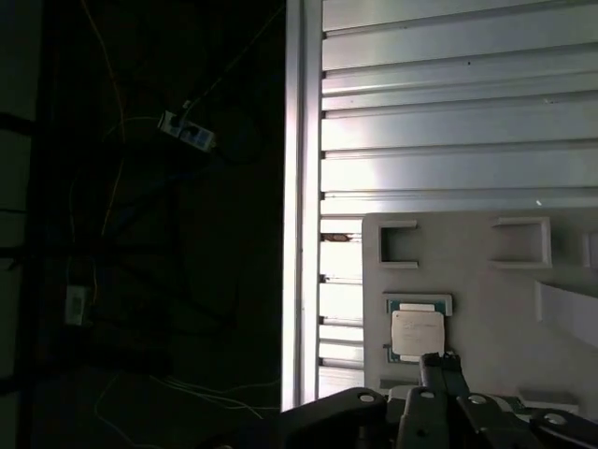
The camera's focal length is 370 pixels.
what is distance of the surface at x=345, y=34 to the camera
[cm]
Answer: Roughly 36.1 cm.
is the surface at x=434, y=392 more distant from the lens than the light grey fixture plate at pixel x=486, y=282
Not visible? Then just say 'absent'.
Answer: No.
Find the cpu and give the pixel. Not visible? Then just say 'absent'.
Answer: x=418, y=333
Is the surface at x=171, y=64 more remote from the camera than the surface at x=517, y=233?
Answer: Yes.
